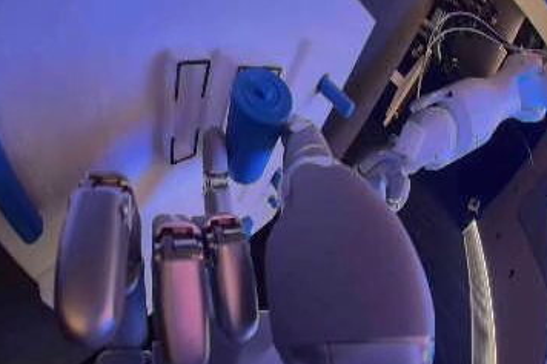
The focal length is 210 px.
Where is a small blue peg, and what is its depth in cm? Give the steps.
Location: (337, 95)
Edge pixels: (320, 80), (352, 114)
Span in the image = √((352 − 320)² + (114 − 80)²) = 47 px
Real span ≈ 4.4 cm
Depth = focal length × real span / span in the image = 210 × 4.4 / 47 = 19.7 cm
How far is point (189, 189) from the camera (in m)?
0.175
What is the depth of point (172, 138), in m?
0.113
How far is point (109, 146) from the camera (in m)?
0.094
